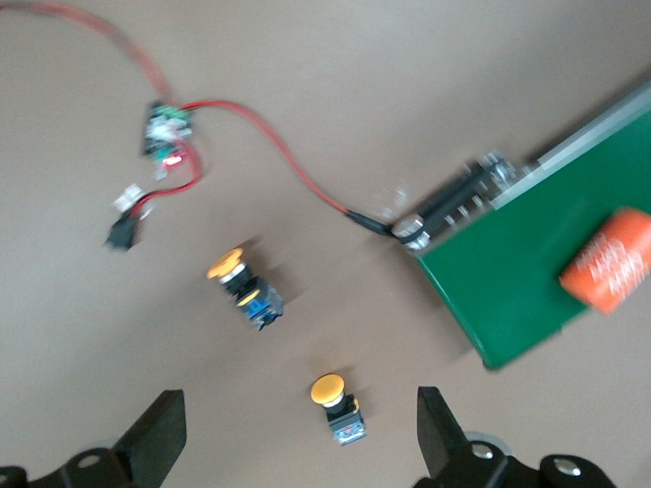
To bring the fingertips to the orange cylinder, the gripper must move 26 centimetres right, 3 centimetres up and 18 centimetres forward.
Measured at the fingertips, my distance to the yellow-capped button at (329, 386) is 28 centimetres.
